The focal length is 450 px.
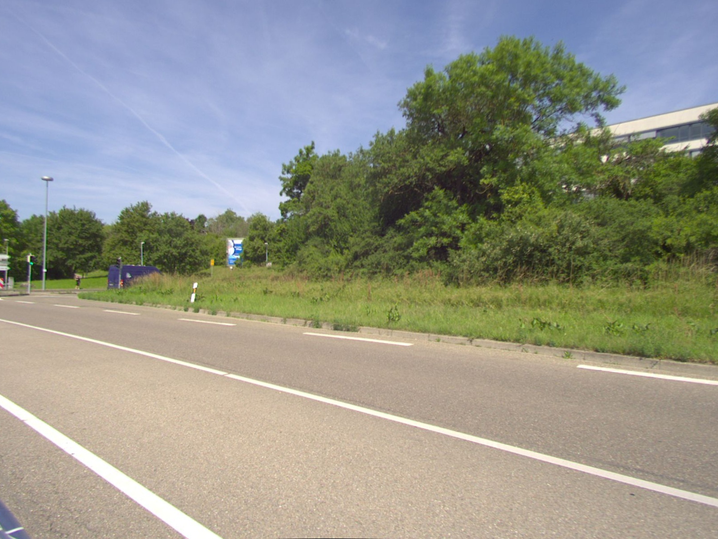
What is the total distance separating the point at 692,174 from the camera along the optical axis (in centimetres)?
1924

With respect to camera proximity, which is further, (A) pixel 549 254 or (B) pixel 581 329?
(A) pixel 549 254

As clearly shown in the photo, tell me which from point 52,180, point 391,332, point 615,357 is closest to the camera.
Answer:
point 615,357

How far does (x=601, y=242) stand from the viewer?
50.5ft

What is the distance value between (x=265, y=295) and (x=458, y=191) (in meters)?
14.0

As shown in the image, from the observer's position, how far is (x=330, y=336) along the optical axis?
413 inches

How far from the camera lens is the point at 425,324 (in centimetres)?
1062

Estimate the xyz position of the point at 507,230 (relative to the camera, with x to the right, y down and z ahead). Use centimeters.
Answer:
(554, -142, 1711)

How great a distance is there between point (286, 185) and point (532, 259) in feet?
95.5

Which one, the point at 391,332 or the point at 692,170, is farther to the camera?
the point at 692,170

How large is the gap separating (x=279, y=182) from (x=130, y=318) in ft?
95.2

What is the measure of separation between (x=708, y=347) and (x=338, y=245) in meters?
23.0

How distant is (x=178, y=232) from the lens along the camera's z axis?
2695 inches

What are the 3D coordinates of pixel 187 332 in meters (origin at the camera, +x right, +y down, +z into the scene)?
(-4.47, 1.59, 11.42)

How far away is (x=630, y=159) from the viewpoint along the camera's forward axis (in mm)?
20139

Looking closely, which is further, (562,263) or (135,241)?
(135,241)

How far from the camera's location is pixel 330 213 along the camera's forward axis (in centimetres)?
2981

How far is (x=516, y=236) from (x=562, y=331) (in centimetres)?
867

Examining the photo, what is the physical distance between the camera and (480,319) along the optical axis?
11.1m

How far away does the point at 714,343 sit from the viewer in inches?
287

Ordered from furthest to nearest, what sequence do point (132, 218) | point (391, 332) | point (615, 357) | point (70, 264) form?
point (70, 264)
point (132, 218)
point (391, 332)
point (615, 357)

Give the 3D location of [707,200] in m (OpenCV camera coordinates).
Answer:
(10.74, -2.09, 14.49)

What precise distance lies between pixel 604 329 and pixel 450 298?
4732mm
